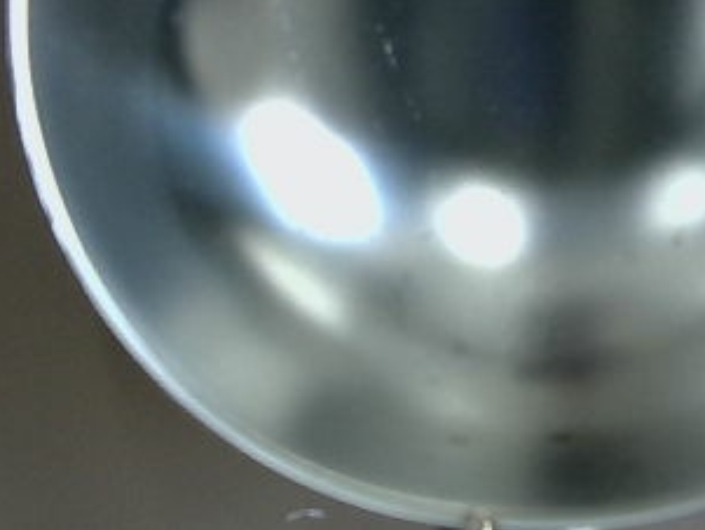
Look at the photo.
Prompt: Which is closest to the camera between the point at (675,132) and the point at (525,510)?
Response: the point at (525,510)

Prompt: How far is the point at (427,252) from me, looking through this camera? Give it in mm.
Response: approximately 134 millimeters

Prompt: Quick one: depth of the point at (678,352)? Give it in mm.
Response: approximately 127 millimeters

Prompt: How far does the camera sit from the point at (589,280)? Give it in mm.
Response: approximately 131 millimeters

Prompt: Report the depth value at the point at (539,228). Give it in mm.
Response: approximately 133 millimeters

Prompt: how far away is the point at (378,230) from the camera in this shot
Give it in mm.
Response: approximately 134 millimeters

Prompt: From the point at (539,228), how far is the point at (589,280)? Give it in mm.
Response: approximately 9 millimeters

Prompt: If you measured straight from the point at (525,510) to the point at (427,252) with a ruler, what would you get? Give it in mm.
Response: approximately 38 millimeters

